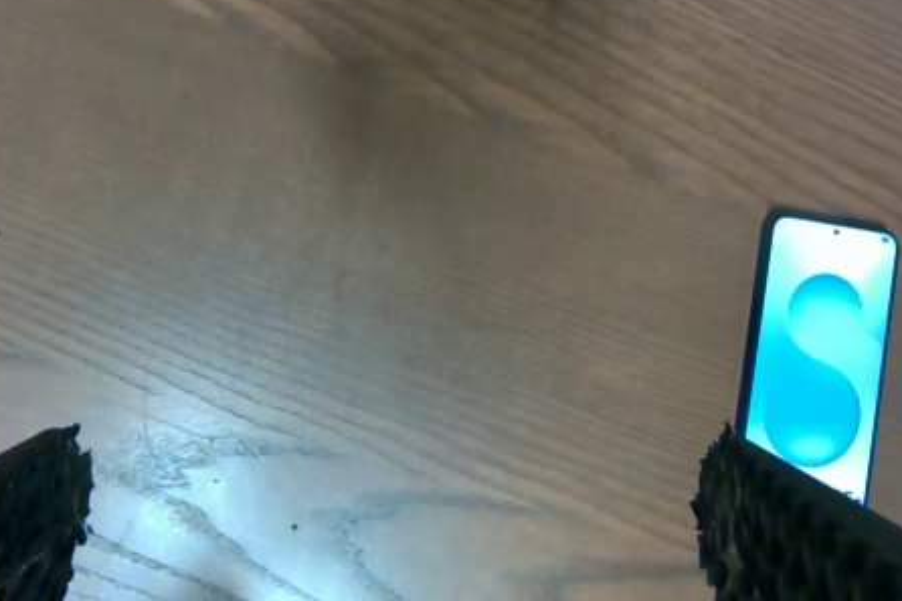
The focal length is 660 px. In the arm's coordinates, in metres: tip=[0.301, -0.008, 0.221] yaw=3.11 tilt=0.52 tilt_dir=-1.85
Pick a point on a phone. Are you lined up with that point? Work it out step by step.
Phone: pixel (828, 258)
Where the gripper would land: (330, 327)
Error right in the image ≈ 0.260 m
Error up in the image ≈ 0.037 m
Image right, in the arm's axes = (cos(yaw), sin(yaw)) = (cos(3.11), sin(3.11)) = (-1.000, 0.032)
Image up, in the arm's axes = (-sin(yaw), cos(yaw)) = (-0.032, -1.000)
Move = error right · image right + error up · image up = 0.260 · (-1.000, 0.032) + 0.037 · (-0.032, -1.000) = (-0.261, -0.029) m
New position = tip + move = (0.301, -0.008) + (-0.261, -0.029) = (0.040, -0.037) m
Length of the move = √((-0.261)² + (-0.029)²) = 0.263 m
Lined up (within 0.02 m)? 0.263 ≥ 0.02, so no
